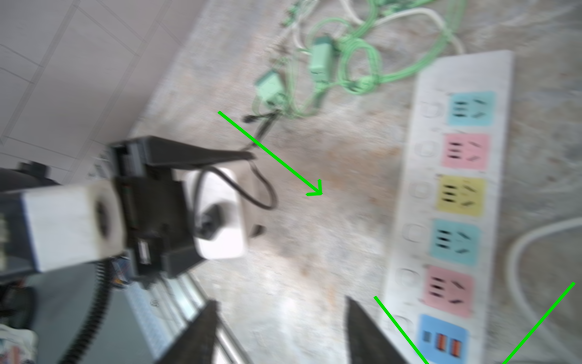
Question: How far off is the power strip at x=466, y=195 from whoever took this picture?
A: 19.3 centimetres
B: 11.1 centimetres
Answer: A

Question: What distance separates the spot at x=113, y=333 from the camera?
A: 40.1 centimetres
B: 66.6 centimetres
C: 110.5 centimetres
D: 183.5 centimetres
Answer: A

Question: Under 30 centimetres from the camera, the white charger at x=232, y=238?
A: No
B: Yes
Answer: B

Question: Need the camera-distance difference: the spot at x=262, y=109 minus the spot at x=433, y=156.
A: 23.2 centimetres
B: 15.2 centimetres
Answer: B

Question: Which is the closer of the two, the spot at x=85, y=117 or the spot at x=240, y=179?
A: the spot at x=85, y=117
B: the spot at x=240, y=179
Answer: B

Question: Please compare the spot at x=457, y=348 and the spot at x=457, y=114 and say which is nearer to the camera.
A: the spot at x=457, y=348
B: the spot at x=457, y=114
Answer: A

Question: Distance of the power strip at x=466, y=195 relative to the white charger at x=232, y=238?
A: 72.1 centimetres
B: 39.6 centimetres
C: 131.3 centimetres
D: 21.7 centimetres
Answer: D

